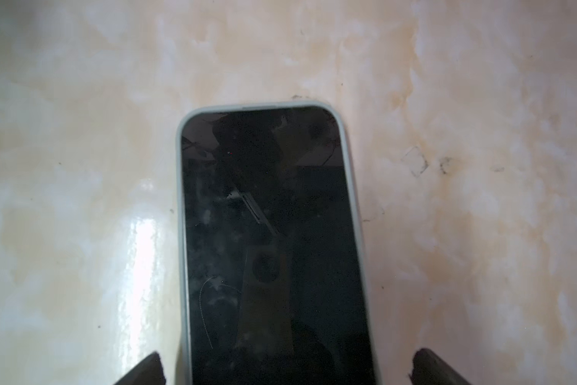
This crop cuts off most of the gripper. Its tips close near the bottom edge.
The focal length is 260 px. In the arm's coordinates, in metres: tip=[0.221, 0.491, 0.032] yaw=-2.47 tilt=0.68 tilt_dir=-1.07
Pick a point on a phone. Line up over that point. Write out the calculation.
Phone: at (269, 238)
Where the gripper would land: (288, 362)
Offset right in the picture ≈ -0.009 m
Offset up in the picture ≈ 0.045 m
Picture right, in the arm's axes = (cos(yaw), sin(yaw)) = (cos(-2.47), sin(-2.47)) = (-0.783, -0.622)
Picture up, in the arm's axes = (-sin(yaw), cos(yaw)) = (0.622, -0.783)
Move = offset right * picture right + offset up * picture up = -0.009 * (-0.783, -0.622) + 0.045 * (0.622, -0.783) = (0.035, -0.030) m
Target = tip + move = (0.221, 0.491) + (0.035, -0.030) = (0.256, 0.461) m
Distance to move = sqrt(0.035^2 + (-0.030)^2) = 0.046 m
Lined up already (within 0.02 m)? 0.046 >= 0.02, so no
